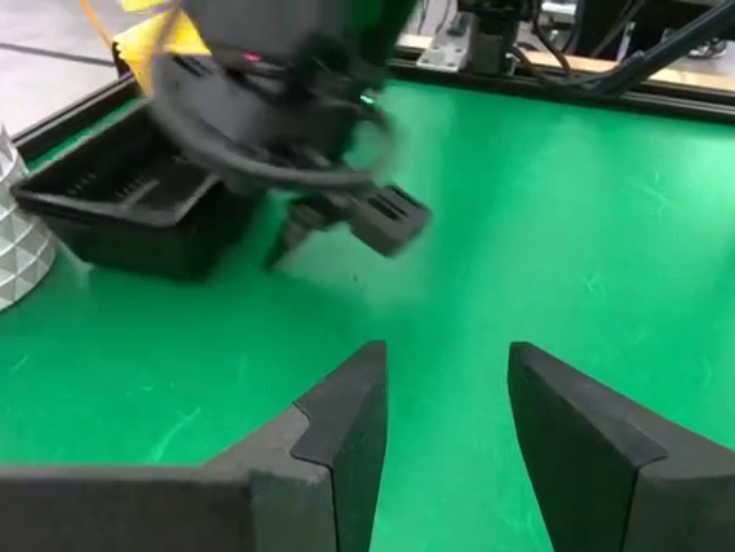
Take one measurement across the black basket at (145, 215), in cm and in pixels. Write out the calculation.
Actual span ≈ 12.2 cm
Opposite edges: (72, 149), (215, 261)
Span in the image = √((215 - 72)² + (261 - 149)²) = 182 px
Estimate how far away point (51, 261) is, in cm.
33.7
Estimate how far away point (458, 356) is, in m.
0.297
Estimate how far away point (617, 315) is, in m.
0.328
